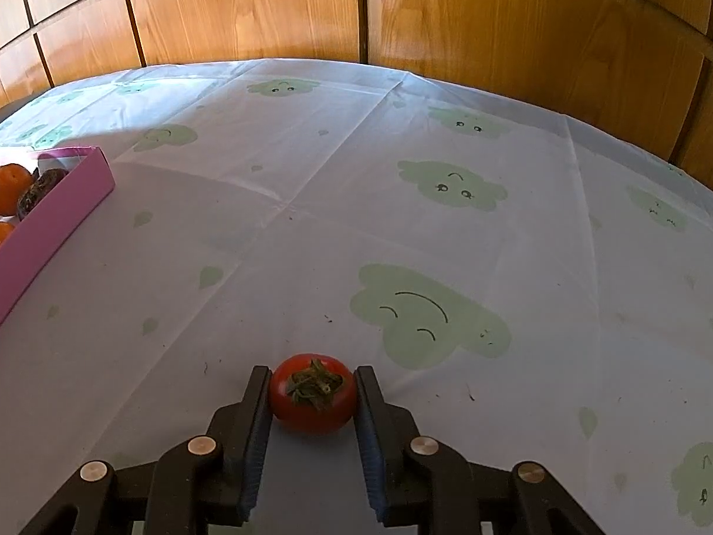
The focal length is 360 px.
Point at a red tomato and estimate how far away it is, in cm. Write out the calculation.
Position in the image: (311, 394)
Endpoints: (312, 353), (312, 433)
Span in the image = 433 - 353 = 80 px
Physical span ≈ 2.4 cm
Depth = focal length · physical span / span in the image = 360 · 2.4 / 80 = 10.8 cm
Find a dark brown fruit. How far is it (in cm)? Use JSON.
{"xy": [50, 177], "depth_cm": 17.8}
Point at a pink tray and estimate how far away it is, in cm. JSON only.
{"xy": [37, 249], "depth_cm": 15.6}
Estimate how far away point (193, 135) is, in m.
0.25
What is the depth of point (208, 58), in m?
0.42
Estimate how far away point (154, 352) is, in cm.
13.2
